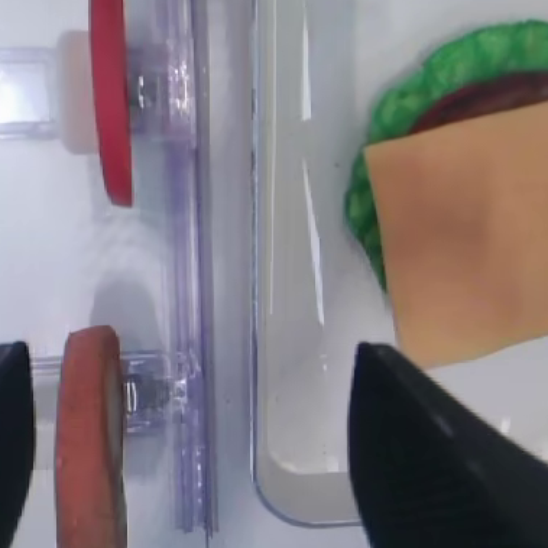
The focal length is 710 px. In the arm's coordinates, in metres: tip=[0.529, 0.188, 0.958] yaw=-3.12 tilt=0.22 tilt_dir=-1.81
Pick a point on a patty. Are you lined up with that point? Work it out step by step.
Patty: pixel (519, 90)
Where the gripper would land: (162, 207)
Offset right in the picture ≈ 0.124 m
Offset up in the picture ≈ 0.046 m
Picture right, in the arm's axes = (cos(yaw), sin(yaw)) = (cos(-3.12), sin(-3.12)) = (-1.000, -0.022)
Picture up, in the arm's axes = (-sin(yaw), cos(yaw)) = (0.022, -1.000)
Move = offset right × picture right + offset up × picture up = 0.124 × (-1.000, -0.022) + 0.046 × (0.022, -1.000) = (-0.123, -0.049) m
Target = tip + move = (0.529, 0.188) + (-0.123, -0.049) = (0.406, 0.139) m
Distance to move = √((-0.123)² + (-0.049)²) = 0.132 m
Lined up (within 0.02 m)? 0.132 ≥ 0.02, so no
